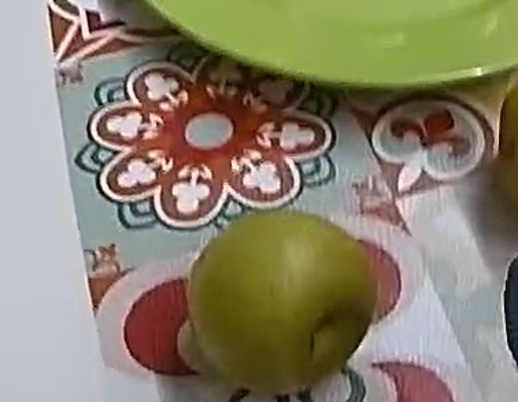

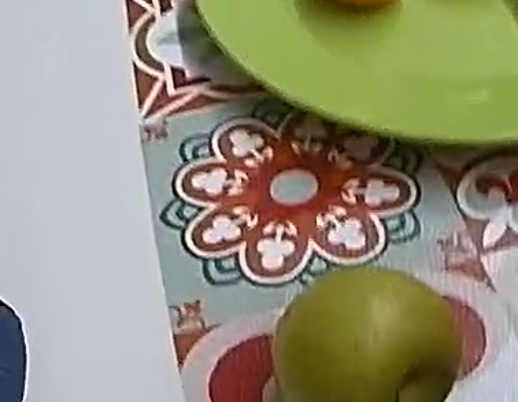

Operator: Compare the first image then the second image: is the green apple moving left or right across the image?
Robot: right
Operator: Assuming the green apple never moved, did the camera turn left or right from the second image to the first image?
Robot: right
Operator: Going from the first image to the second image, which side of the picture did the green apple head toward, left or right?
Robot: right
